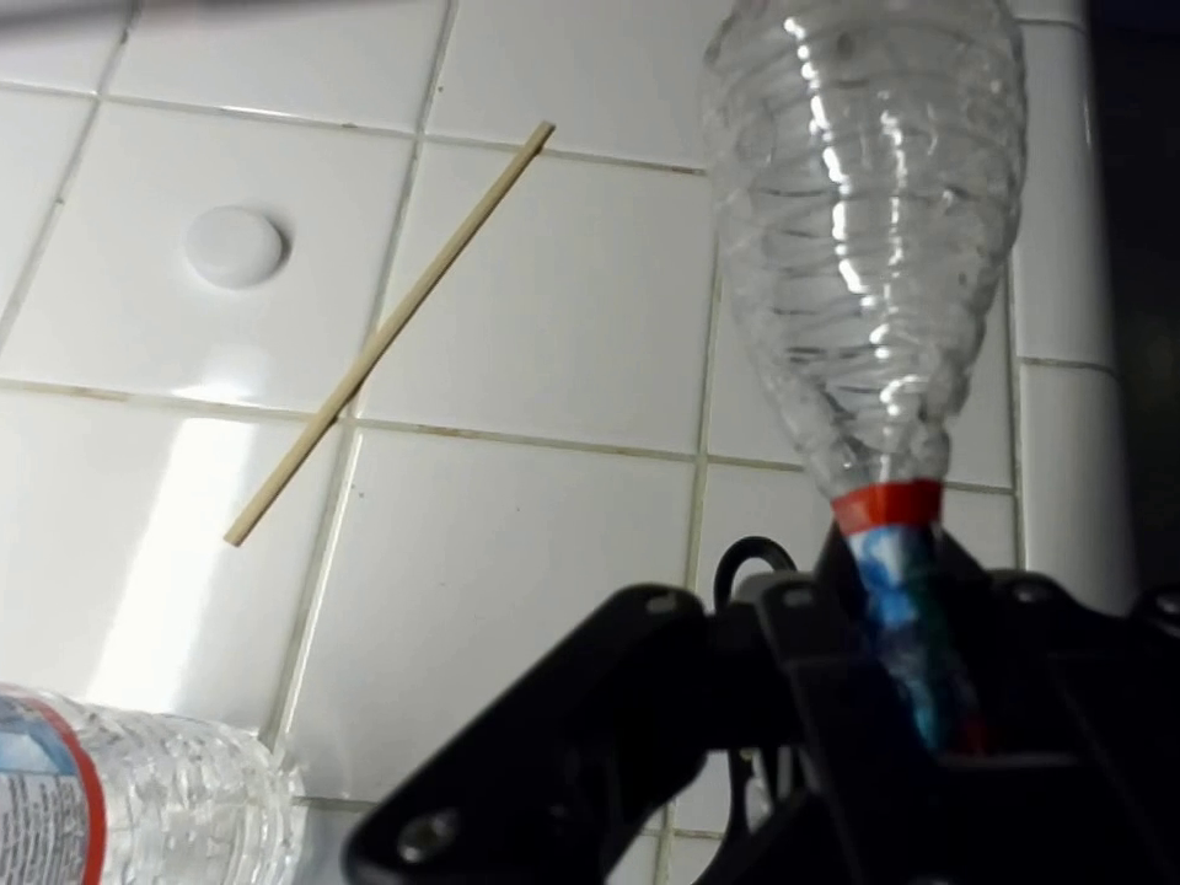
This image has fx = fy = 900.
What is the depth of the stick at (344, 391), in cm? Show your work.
Physical size ≈ 18.6 cm
Endpoints: (229, 544), (547, 123)
Apparent size = √((547 − 229)² + (544 − 123)²) = 528 px
Depth = focal length × physical size / apparent size = 900 × 18.6 / 528 = 31.7 cm
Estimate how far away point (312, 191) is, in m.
0.325
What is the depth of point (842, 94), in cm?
13.9
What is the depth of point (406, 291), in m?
0.313
